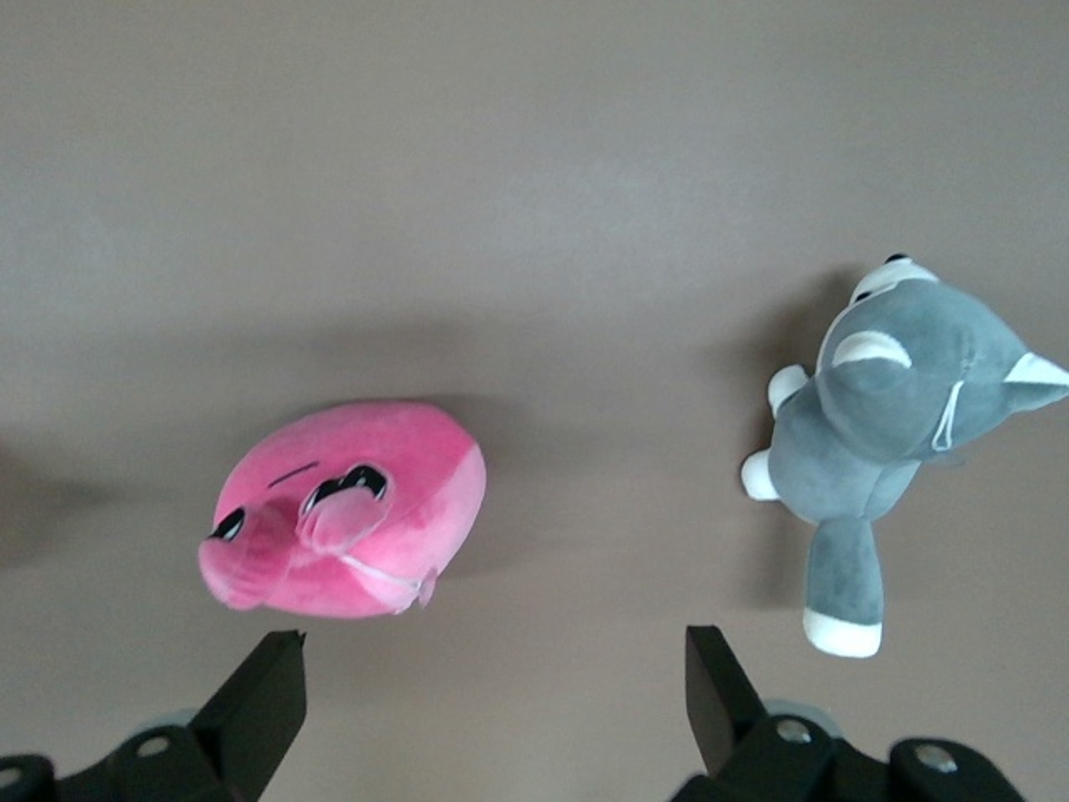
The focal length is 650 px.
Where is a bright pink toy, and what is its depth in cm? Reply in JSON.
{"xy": [343, 533], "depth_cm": 33.4}
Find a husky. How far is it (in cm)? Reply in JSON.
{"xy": [894, 435], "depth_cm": 39.4}
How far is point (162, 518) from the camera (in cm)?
52.4
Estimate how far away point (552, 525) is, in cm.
53.7
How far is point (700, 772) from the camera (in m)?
0.595
